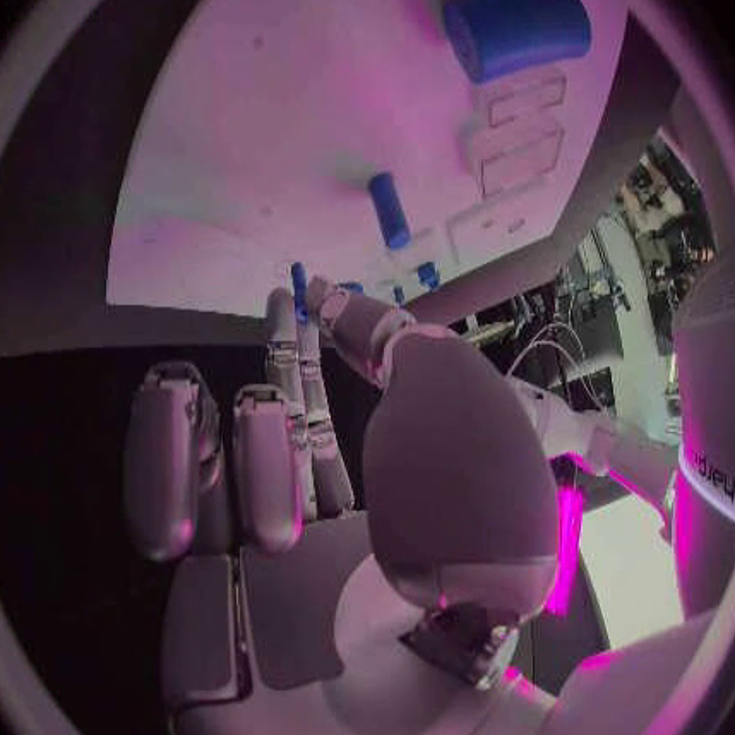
pixel (x=204, y=268) range from camera: 153 millimeters.
pixel (x=172, y=290) range from camera: 151 millimeters.
pixel (x=158, y=292) range from camera: 142 millimeters.
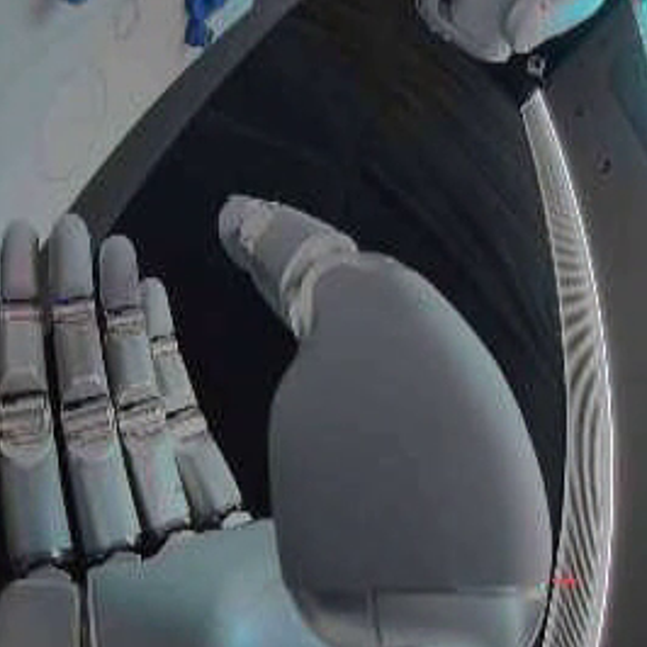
pixel (x=86, y=98) range from camera: 145 millimeters.
pixel (x=220, y=27) range from camera: 290 millimeters.
pixel (x=110, y=30) range from camera: 133 millimeters.
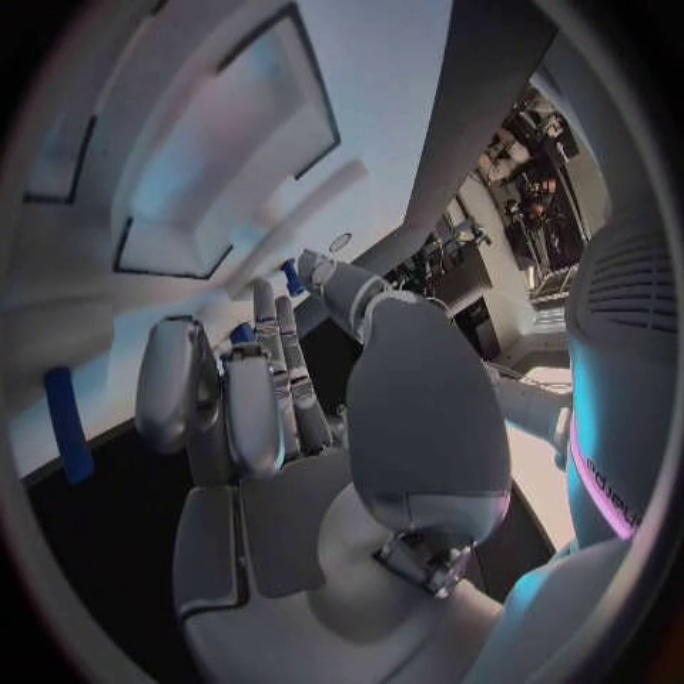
pixel (x=204, y=247) range from camera: 59 millimeters.
pixel (x=366, y=225) range from camera: 177 millimeters.
pixel (x=235, y=280) range from camera: 117 millimeters.
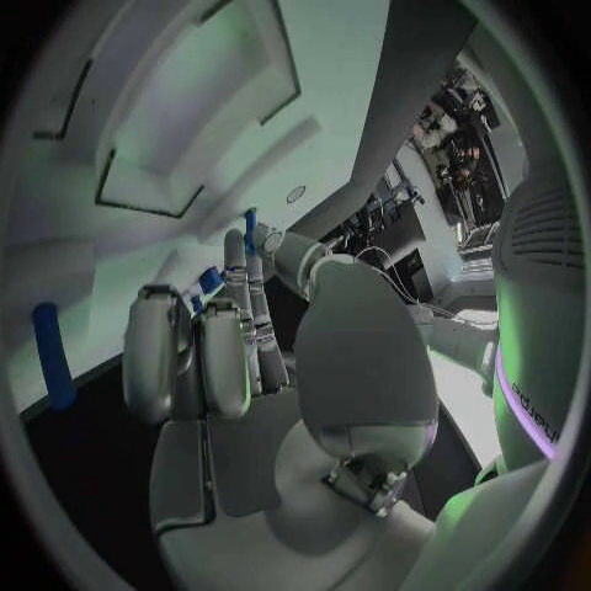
pixel (x=158, y=243) range from camera: 91 millimeters.
pixel (x=291, y=208) range from camera: 192 millimeters.
pixel (x=212, y=186) range from camera: 85 millimeters.
